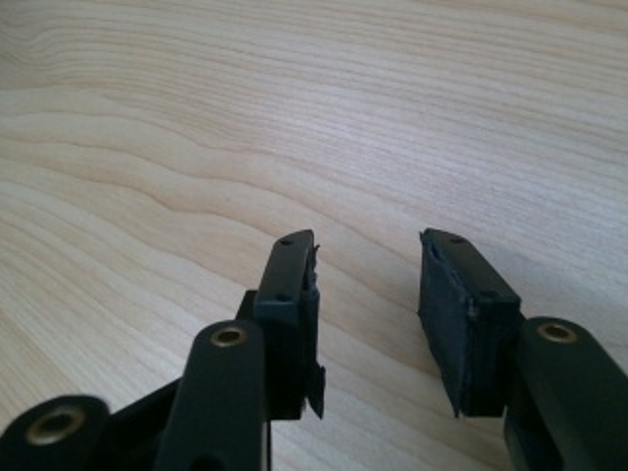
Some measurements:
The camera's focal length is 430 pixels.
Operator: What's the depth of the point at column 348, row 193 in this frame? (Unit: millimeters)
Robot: roughly 138 mm
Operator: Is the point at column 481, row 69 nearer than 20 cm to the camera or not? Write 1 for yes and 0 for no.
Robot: 1
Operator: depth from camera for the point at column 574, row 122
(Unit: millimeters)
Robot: roughly 119 mm
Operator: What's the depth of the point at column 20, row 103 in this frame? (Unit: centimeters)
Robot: roughly 22.4 cm
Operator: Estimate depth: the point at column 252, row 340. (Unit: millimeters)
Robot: roughly 68 mm
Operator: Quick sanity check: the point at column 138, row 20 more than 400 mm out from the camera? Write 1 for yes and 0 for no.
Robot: 0
